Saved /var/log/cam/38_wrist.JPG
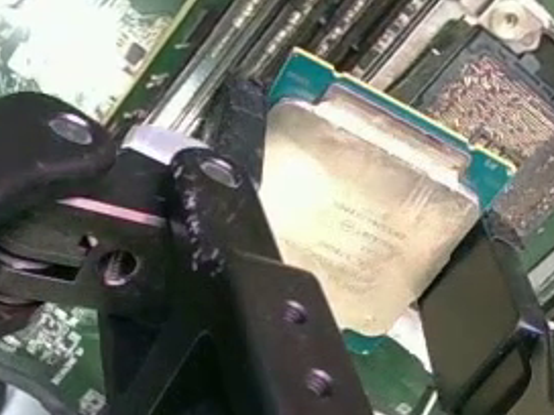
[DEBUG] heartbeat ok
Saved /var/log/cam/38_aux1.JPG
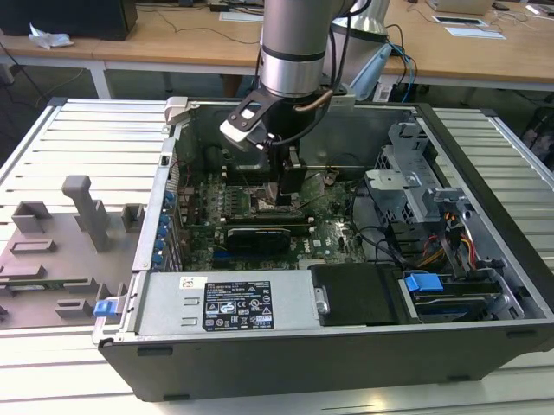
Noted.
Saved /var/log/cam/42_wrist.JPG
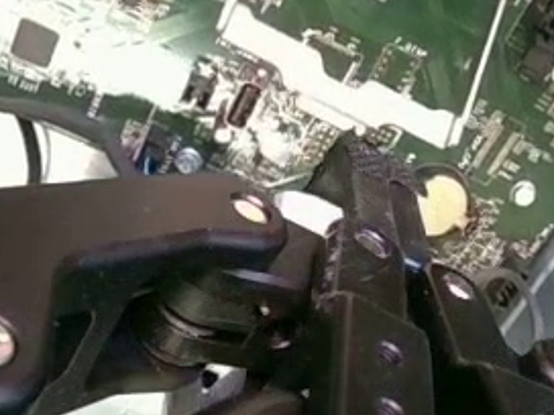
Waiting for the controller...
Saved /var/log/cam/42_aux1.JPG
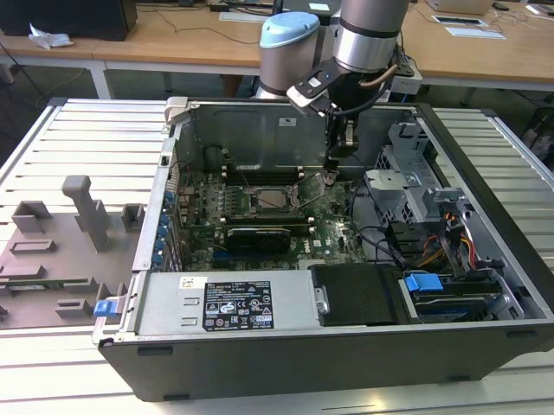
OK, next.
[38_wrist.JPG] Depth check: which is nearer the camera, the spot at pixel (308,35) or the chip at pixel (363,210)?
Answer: The chip at pixel (363,210)
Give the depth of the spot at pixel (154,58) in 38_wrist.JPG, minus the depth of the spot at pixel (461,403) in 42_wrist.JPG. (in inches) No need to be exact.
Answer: 3 in
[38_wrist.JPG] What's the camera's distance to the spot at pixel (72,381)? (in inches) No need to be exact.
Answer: About 10 in
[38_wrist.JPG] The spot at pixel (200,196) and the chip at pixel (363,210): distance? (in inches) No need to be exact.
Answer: About 2 in
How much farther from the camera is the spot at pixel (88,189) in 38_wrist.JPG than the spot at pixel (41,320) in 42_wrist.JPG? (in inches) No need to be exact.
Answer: 1 in
